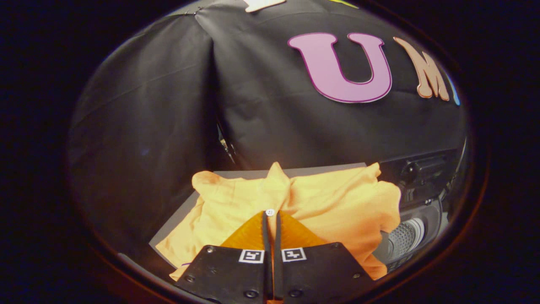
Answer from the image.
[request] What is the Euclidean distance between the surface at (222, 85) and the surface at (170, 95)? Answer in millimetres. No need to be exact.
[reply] 200 mm.
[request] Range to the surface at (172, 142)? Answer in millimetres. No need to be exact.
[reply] 312 mm.
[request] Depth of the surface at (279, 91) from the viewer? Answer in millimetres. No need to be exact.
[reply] 387 mm.
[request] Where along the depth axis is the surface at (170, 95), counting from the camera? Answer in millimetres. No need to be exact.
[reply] 273 mm.
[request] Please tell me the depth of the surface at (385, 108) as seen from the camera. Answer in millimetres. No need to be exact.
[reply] 305 mm.
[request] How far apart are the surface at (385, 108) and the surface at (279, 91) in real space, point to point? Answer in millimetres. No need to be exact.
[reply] 358 mm.
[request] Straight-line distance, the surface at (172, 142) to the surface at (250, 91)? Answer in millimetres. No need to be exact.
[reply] 306 mm.
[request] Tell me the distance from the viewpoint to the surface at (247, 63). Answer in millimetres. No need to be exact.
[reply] 340 mm.
